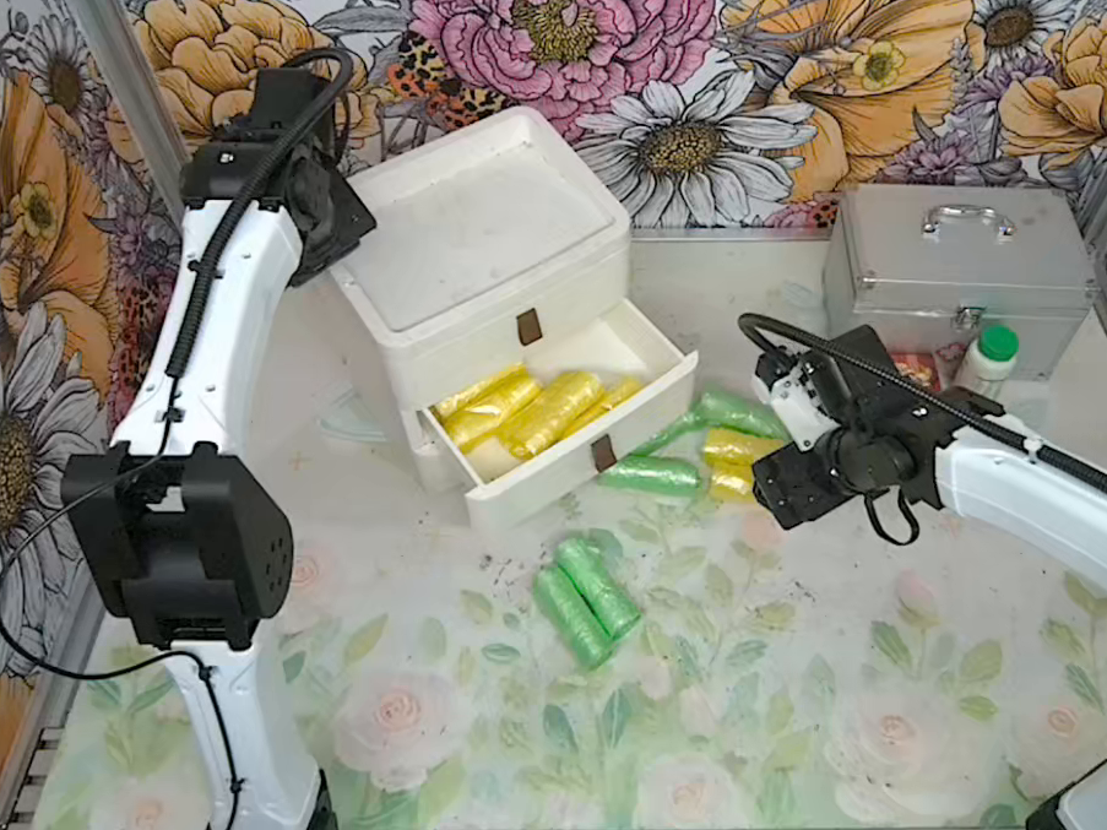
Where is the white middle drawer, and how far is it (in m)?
(497, 440), 0.919 m
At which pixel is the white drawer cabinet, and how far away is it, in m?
(511, 242), 0.894 m
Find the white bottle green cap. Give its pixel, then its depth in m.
(992, 357), 1.000 m
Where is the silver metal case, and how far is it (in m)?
(902, 281), 1.002 m
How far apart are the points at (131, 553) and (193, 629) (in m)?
0.08
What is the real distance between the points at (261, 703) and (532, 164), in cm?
57.1
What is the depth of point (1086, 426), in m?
1.05
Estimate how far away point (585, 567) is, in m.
0.92
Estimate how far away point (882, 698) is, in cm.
85.8
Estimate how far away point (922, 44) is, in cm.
106.3
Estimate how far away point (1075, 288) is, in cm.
100.3
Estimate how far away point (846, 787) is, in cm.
81.0
